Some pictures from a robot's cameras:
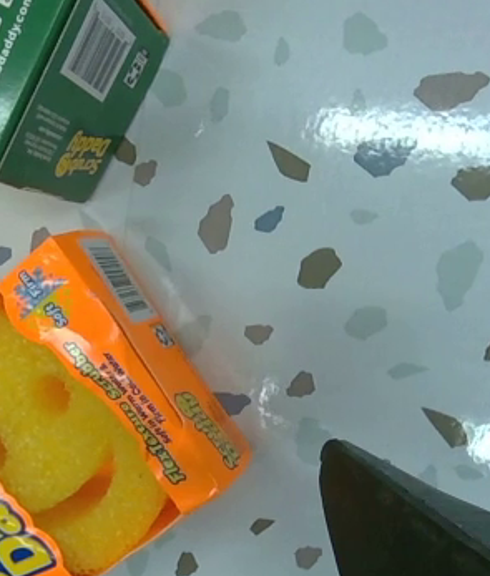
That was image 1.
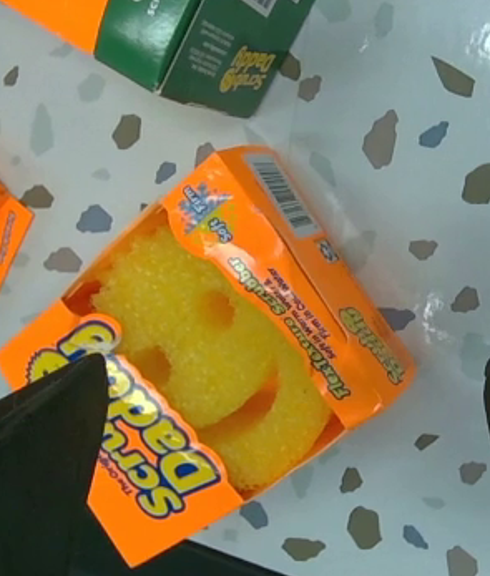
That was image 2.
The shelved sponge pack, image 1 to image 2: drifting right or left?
Right

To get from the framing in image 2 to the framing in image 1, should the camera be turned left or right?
Right

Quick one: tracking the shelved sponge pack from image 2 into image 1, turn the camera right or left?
Left

